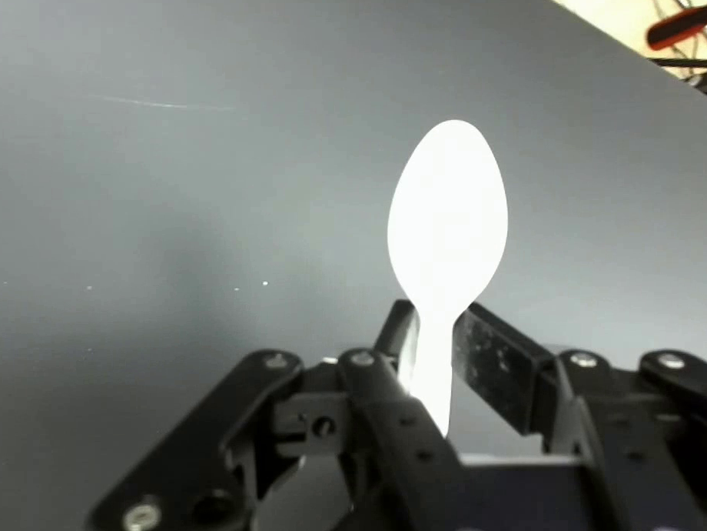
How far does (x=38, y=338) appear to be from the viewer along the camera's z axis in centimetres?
26.2

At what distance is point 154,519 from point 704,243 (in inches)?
16.47

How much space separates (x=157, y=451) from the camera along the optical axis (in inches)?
3.74

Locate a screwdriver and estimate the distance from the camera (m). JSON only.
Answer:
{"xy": [695, 23], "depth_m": 0.528}

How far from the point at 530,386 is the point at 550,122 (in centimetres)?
27.1

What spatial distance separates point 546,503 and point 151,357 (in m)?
0.231

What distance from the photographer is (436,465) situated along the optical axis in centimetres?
8.6

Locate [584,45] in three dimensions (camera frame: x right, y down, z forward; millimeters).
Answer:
(144, -137, 357)

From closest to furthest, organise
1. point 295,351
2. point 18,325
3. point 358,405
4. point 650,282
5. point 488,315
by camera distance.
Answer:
point 358,405 → point 488,315 → point 18,325 → point 295,351 → point 650,282

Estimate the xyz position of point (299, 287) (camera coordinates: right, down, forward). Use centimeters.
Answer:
(-2.9, 1.2, 30.2)

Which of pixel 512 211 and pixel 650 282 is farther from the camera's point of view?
pixel 650 282

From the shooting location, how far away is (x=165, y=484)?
0.086 metres

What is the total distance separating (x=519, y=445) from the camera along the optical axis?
113 millimetres

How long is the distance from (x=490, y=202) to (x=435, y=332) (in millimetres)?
42

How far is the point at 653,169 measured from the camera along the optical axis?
379 millimetres

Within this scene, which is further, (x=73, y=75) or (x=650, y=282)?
(x=650, y=282)

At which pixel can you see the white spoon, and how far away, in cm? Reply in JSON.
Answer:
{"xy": [448, 214], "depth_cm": 17.1}

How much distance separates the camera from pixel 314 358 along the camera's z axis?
306 millimetres

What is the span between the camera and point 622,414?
0.101 metres
